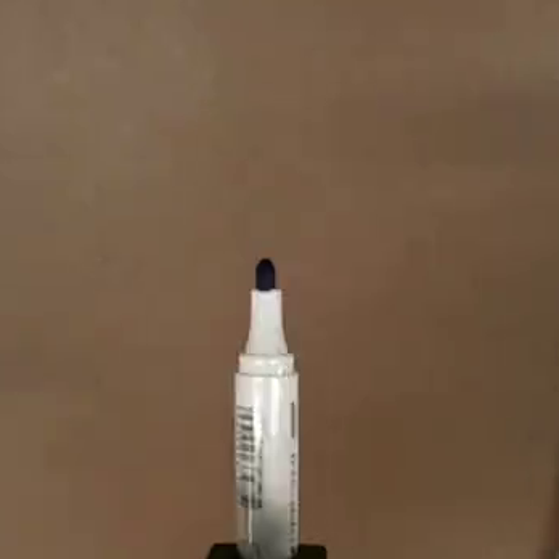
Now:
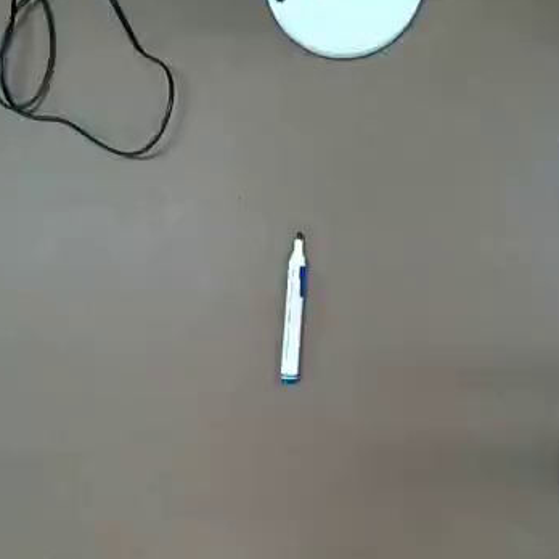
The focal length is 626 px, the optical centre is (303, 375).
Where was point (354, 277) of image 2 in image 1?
[218, 332]
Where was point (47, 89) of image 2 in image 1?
out of view
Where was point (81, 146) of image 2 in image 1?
out of view
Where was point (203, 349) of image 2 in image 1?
out of view
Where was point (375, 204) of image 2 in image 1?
[246, 213]
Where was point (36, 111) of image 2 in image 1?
out of view
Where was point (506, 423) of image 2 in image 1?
[457, 530]
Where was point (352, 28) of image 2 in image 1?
out of view
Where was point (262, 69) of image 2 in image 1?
out of view
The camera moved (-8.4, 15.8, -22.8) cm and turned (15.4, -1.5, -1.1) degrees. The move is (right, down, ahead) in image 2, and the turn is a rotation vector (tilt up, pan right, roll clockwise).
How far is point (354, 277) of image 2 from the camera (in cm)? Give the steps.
In image 1: (218, 332)
Lens distortion: small
With the camera's turn undone = (218, 332) rotated by (-15.4, 1.5, 1.1) degrees = (233, 500)
Disparity in y = 500 - 277 = 223 px
Pixels from centre = 500 - 375 = 125 px
Depth = (focal length * move down - pixels from centre * move ahead) / disparity = (626 * 15.8 - 125 * (-22.8)) / 223 = (9890.8 - (-2850)) / 223 = 12740.8 / 223 = 57.1 cm
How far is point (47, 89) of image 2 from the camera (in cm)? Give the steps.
In image 1: out of view, so can't triangulate
Estimated depth ~ 55.6 cm
